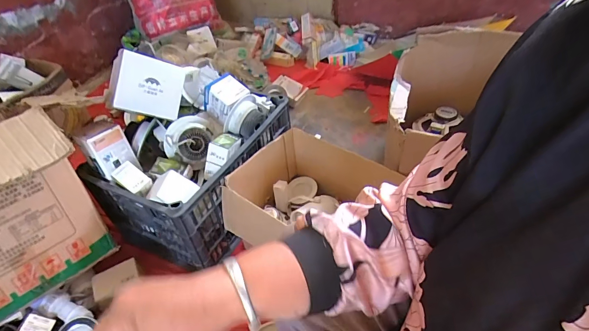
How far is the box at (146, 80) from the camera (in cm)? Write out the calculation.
Endpoints: (110, 77), (182, 91)
Actual span ~ 18.0 cm
Span in the image = sqrt((182 - 110)**2 + (91 - 77)**2) = 73 px
Focal length ~ 340 px
Depth = focal length * actual span / span in the image = 340 * 18.0 / 73 = 83.8 cm
